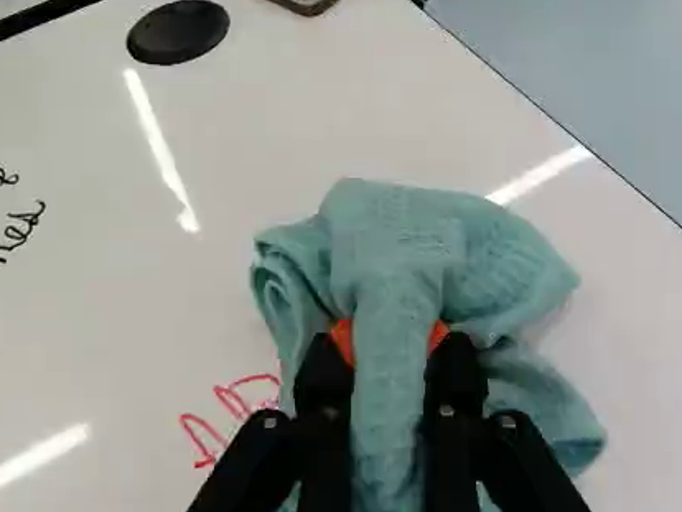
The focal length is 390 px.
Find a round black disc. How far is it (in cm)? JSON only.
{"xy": [178, 32], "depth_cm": 33.9}
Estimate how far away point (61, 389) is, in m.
0.204
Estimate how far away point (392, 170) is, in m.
0.263
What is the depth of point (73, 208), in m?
0.259
